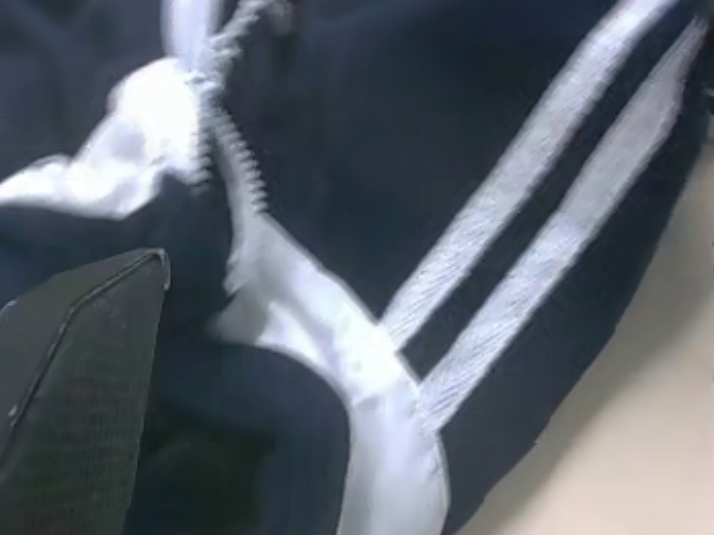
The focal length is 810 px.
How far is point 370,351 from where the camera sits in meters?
0.187

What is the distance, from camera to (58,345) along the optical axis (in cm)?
7.1

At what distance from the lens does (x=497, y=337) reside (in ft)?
0.611

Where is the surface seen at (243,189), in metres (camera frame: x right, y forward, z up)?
(-0.027, 0.194, 0.019)

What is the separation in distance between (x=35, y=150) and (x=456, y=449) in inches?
5.46

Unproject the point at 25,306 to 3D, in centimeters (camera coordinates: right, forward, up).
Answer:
(-3.2, 7.8, -0.4)

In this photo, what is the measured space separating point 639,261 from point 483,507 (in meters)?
0.070

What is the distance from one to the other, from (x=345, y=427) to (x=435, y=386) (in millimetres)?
24

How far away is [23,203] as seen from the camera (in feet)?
0.621

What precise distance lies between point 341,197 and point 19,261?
7.8 cm

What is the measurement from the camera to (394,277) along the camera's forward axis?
0.637 ft

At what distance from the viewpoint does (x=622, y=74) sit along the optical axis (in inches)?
7.23

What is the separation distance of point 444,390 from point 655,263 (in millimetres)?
75

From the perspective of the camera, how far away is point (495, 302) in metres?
0.188

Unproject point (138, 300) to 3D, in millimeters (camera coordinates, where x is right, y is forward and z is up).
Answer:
(-25, 92, -4)

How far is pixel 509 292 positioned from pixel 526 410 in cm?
2.7

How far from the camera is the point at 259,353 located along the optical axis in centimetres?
18.3

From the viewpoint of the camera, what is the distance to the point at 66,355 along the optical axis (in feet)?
0.235
